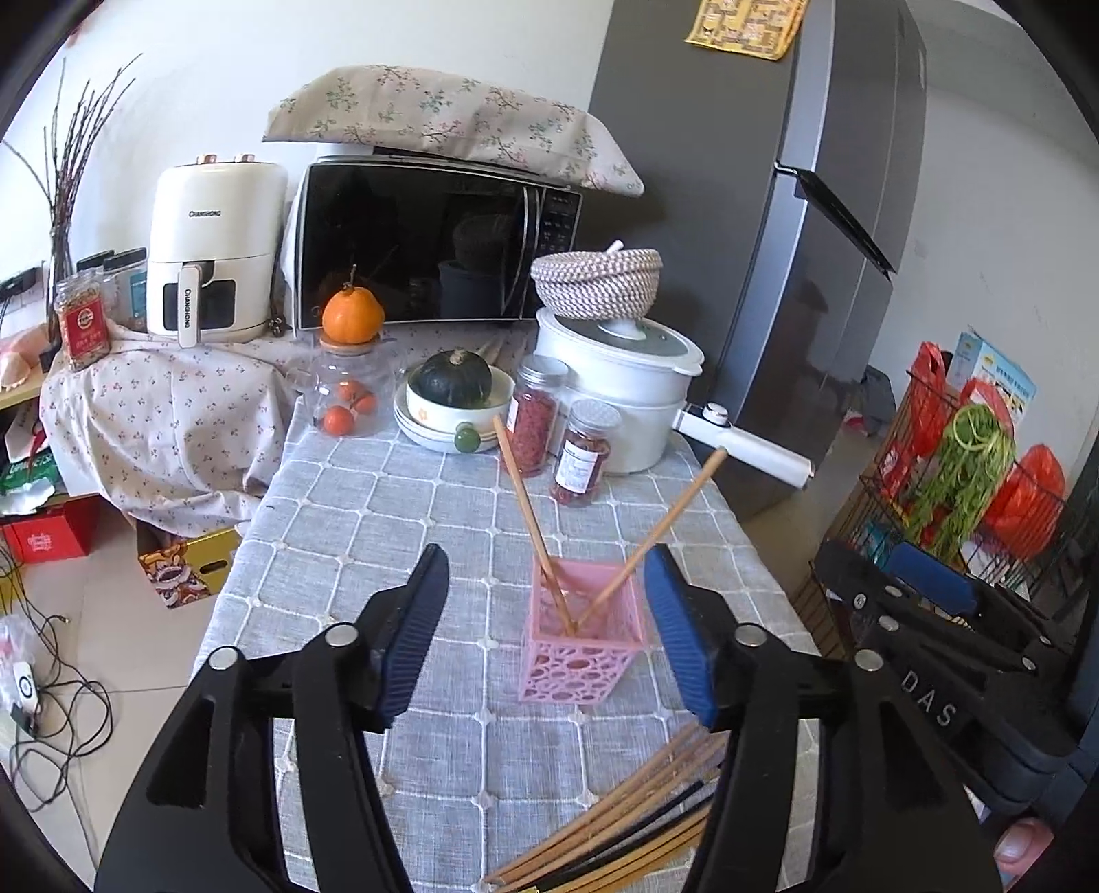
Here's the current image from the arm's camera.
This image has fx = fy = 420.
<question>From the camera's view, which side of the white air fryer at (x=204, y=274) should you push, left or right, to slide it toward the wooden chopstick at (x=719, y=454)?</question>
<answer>left</answer>
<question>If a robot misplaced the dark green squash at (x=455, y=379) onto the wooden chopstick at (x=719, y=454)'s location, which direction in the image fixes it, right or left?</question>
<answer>left</answer>
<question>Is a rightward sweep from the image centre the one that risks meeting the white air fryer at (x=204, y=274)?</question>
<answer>no</answer>
